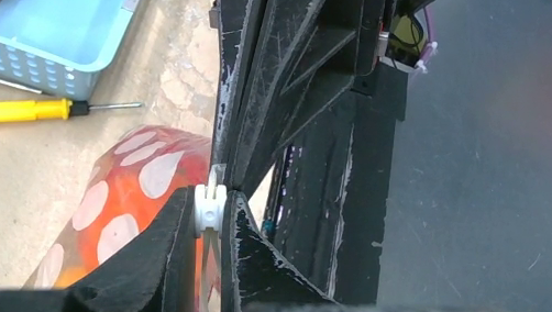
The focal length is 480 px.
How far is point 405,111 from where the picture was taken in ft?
1.800

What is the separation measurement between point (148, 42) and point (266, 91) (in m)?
0.346

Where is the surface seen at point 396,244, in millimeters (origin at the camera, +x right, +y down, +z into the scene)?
(118, 87, 492)

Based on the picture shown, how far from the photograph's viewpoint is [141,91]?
0.439 meters

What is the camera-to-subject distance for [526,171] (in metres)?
0.593

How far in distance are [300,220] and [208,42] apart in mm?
203

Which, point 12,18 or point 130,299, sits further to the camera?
point 12,18

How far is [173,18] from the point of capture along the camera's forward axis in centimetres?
47.5

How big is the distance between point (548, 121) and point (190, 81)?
1.535 feet

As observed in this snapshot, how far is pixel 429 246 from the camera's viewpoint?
19.97 inches

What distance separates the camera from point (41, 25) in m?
0.413

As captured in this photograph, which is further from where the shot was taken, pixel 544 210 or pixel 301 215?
pixel 544 210

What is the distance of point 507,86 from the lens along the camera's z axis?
627 millimetres

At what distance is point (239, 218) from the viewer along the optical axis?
11.8 cm

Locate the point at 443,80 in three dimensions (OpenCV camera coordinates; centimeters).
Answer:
(20.1, -9.2, 58.7)

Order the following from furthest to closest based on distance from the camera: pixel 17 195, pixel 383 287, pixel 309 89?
pixel 383 287
pixel 17 195
pixel 309 89

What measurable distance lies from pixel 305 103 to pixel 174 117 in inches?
11.21

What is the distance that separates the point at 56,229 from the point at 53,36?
176 millimetres

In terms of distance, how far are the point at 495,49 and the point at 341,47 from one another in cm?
53.3

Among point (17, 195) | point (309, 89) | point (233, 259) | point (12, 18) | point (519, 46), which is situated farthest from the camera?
point (519, 46)

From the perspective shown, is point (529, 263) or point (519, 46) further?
point (519, 46)

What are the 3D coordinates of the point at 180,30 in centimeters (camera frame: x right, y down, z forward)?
(-9.8, -13.0, 47.4)

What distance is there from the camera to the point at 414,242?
1.644 ft
